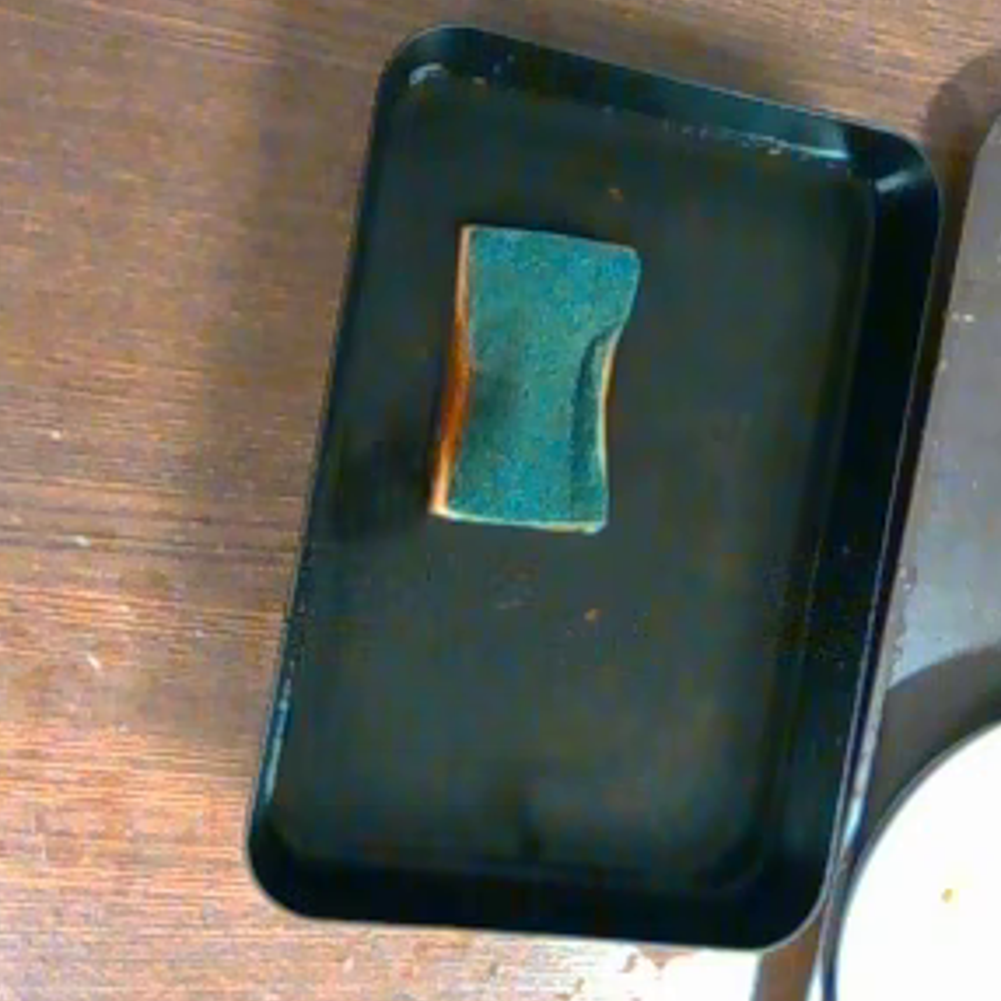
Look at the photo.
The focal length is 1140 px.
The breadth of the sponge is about 5.3cm.
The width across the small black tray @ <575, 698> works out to 19.8cm.
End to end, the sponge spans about 9.3cm.
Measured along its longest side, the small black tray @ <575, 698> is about 28.0cm.
